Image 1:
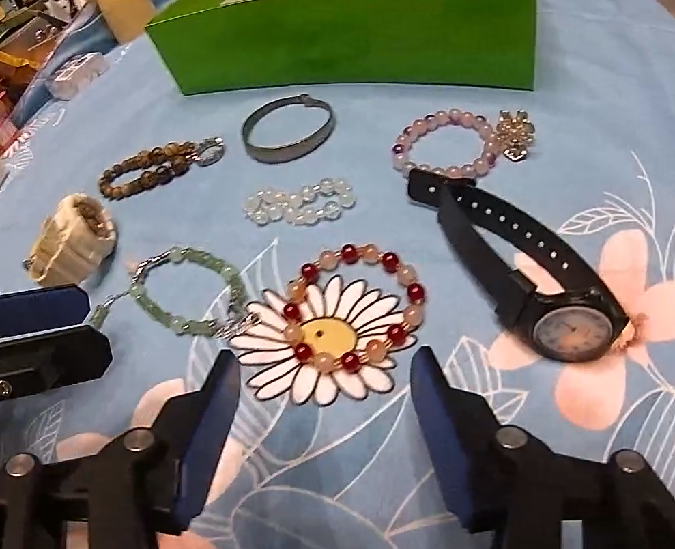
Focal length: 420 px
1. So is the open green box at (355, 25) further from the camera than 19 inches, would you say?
No.
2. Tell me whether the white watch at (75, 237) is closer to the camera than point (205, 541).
No.
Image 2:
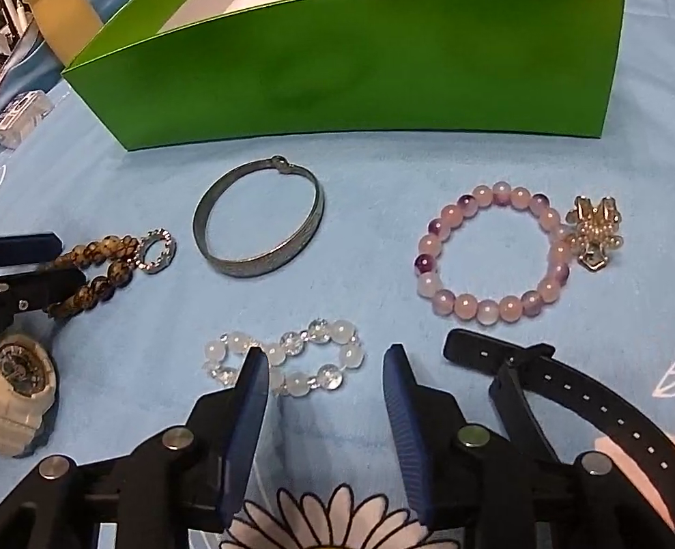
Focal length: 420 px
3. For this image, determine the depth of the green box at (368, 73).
Somewhere near 6.1 inches.
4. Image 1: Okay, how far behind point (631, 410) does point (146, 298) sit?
3.1 inches behind.
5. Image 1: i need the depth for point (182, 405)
3.6 inches.
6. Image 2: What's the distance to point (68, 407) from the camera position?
I'd say 6.2 inches.
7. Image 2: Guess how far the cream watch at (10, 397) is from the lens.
I'd estimate 5.2 inches.
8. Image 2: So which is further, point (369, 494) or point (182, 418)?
Point (182, 418).
